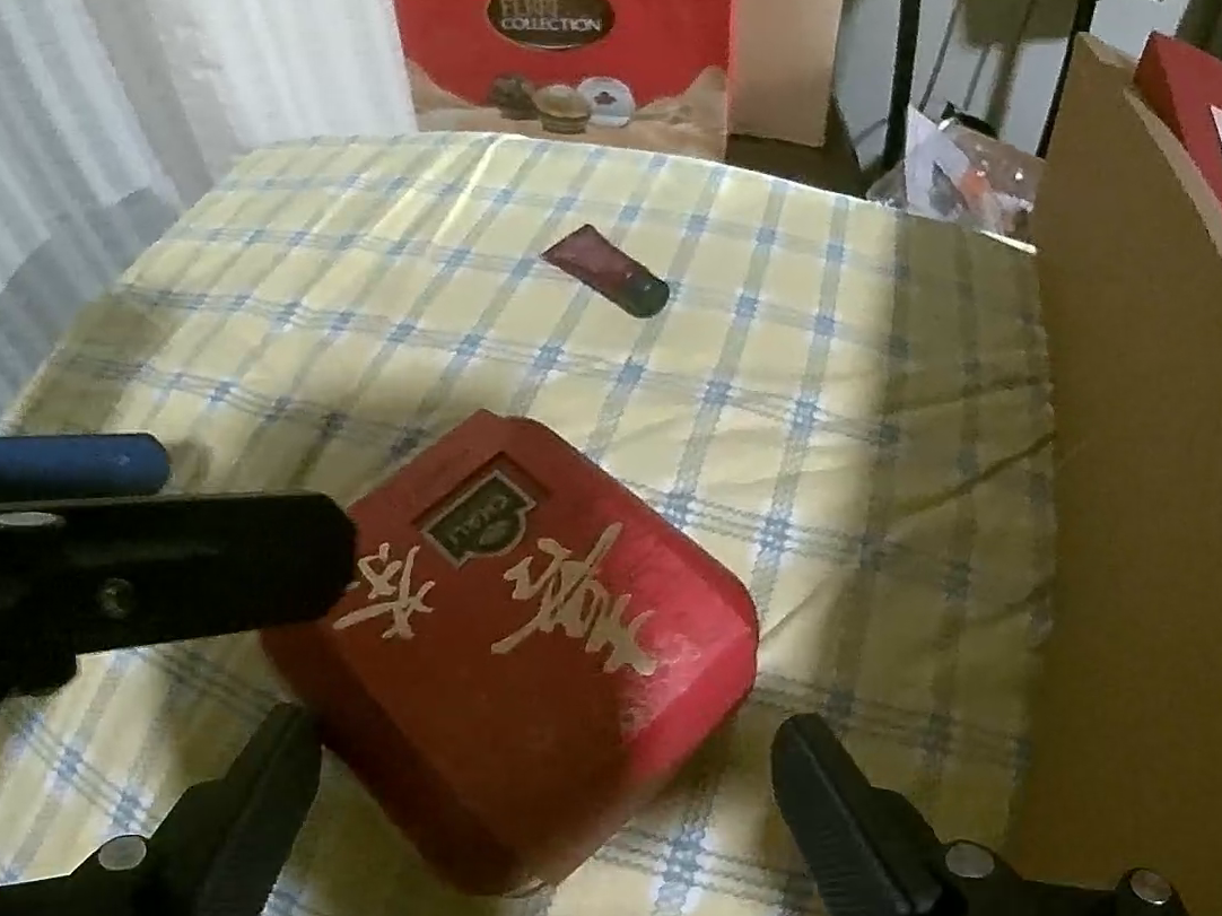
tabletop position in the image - (452,253)
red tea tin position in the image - (531,648)
